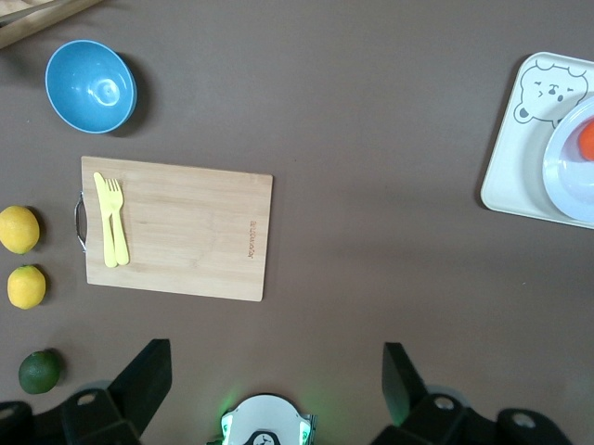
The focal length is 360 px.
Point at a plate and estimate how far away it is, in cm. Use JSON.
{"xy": [568, 173], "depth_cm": 63.0}
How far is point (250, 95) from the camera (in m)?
0.601
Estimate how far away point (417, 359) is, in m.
0.727
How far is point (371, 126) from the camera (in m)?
0.614
